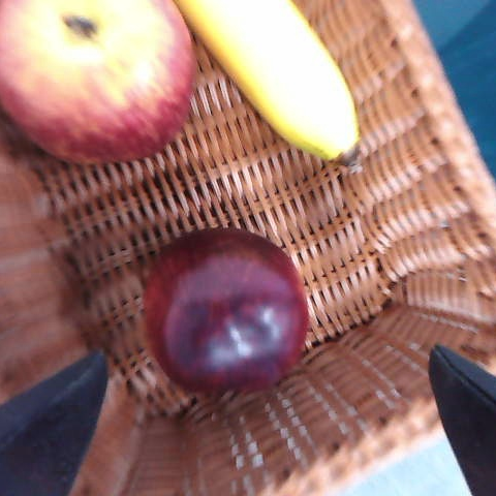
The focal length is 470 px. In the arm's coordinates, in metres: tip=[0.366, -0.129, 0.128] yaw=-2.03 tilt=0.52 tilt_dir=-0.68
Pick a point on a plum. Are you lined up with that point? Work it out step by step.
Plum: at (226, 309)
Going straight down, the gripper lands at: (261, 353)
Error right in the picture: about -0.012 m
Error up in the picture: about 0.014 m
Picture right, in the arm's axes = (cos(yaw), sin(yaw)) = (cos(-2.03), sin(-2.03)) = (-0.443, -0.896)
Picture up, in the arm's axes = (-sin(yaw), cos(yaw)) = (0.896, -0.443)
Move = error right * picture right + error up * picture up = -0.012 * (-0.443, -0.896) + 0.014 * (0.896, -0.443) = (0.018, 0.005) m
New position = tip + move = (0.366, -0.129) + (0.018, 0.005) = (0.384, -0.124) m
Distance to move = sqrt(0.018^2 + 0.005^2) = 0.019 m
Lined up (within 0.02 m)? 0.019 < 0.02, so yes
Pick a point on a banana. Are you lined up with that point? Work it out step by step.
Banana: at (279, 71)
Going straight down, the gripper lands at: (261, 353)
Error right in the picture: about 0.009 m
Error up in the picture: about 0.107 m
Picture right, in the arm's axes = (cos(yaw), sin(yaw)) = (cos(-2.03), sin(-2.03)) = (-0.443, -0.896)
Picture up, in the arm's axes = (-sin(yaw), cos(yaw)) = (0.896, -0.443)
Move = error right * picture right + error up * picture up = 0.009 * (-0.443, -0.896) + 0.107 * (0.896, -0.443) = (0.092, -0.055) m
New position = tip + move = (0.366, -0.129) + (0.092, -0.055) = (0.458, -0.184) m
Distance to move = sqrt(0.092^2 + (-0.055)^2) = 0.107 m
Lined up (within 0.02 m)? 0.107 >= 0.02, so no
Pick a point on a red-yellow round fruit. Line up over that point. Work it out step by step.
Red-yellow round fruit: at (87, 78)
Going straight down, the gripper lands at: (261, 353)
Error right in the picture: about -0.056 m
Error up in the picture: about 0.087 m
Picture right, in the arm's axes = (cos(yaw), sin(yaw)) = (cos(-2.03), sin(-2.03)) = (-0.443, -0.896)
Picture up, in the arm's axes = (-sin(yaw), cos(yaw)) = (0.896, -0.443)
Move = error right * picture right + error up * picture up = -0.056 * (-0.443, -0.896) + 0.087 * (0.896, -0.443) = (0.103, 0.012) m
New position = tip + move = (0.366, -0.129) + (0.103, 0.012) = (0.469, -0.117) m
Distance to move = sqrt(0.103^2 + 0.012^2) = 0.104 m
Lined up before moving (within 0.02 m)? 0.104 >= 0.02, so no
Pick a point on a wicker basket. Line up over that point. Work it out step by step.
Wicker basket: at (419, 259)
Going straight down, the gripper lands at: (261, 353)
Error right in the picture: about 0.074 m
Error up in the picture: about 0.036 m
Picture right, in the arm's axes = (cos(yaw), sin(yaw)) = (cos(-2.03), sin(-2.03)) = (-0.443, -0.896)
Picture up, in the arm's axes = (-sin(yaw), cos(yaw)) = (0.896, -0.443)
Move = error right * picture right + error up * picture up = 0.074 * (-0.443, -0.896) + 0.036 * (0.896, -0.443) = (-0.001, -0.082) m
New position = tip + move = (0.366, -0.129) + (-0.001, -0.082) = (0.365, -0.211) m
Distance to move = sqrt((-0.001)^2 + (-0.082)^2) = 0.082 m
Lined up before moving (within 0.02 m)? 0.082 >= 0.02, so no
